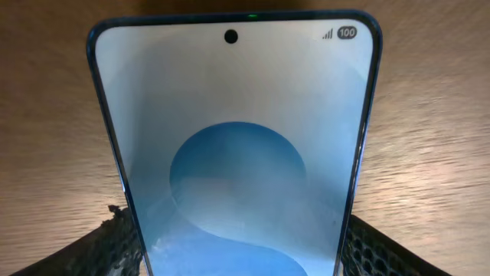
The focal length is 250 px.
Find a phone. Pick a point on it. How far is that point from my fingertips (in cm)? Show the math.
Where the fingertips would meet: at (243, 226), depth ≈ 9.5 cm
Phone: at (235, 91), depth ≈ 6.3 cm
Ahead = object depth - fingertip depth = 6.3 - 9.5 = -3.2 cm
Right of the fingertips ≈ -0.2 cm
Down from the fingertips ≈ -4.5 cm
Total distance = √(ahead² + right² + down²) = √((-3.2)² + (-0.2)² + (-4.5)²) = 5.5 cm
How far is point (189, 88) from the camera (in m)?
0.06
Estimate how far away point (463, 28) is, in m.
0.08
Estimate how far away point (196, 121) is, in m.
0.07
